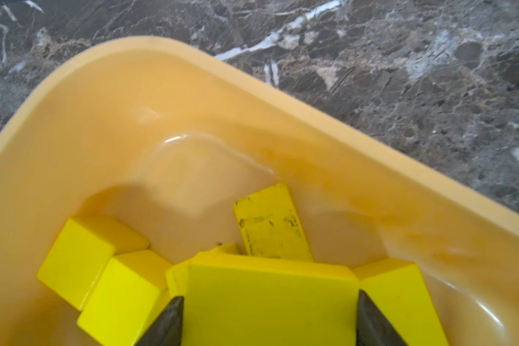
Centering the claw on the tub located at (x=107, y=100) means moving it 2.8 in to the left and 2.5 in up.
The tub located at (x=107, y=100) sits 4.3 in from the camera.
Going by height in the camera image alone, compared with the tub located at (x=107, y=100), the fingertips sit lower.
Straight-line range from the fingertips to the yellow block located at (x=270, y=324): 0.5 in.
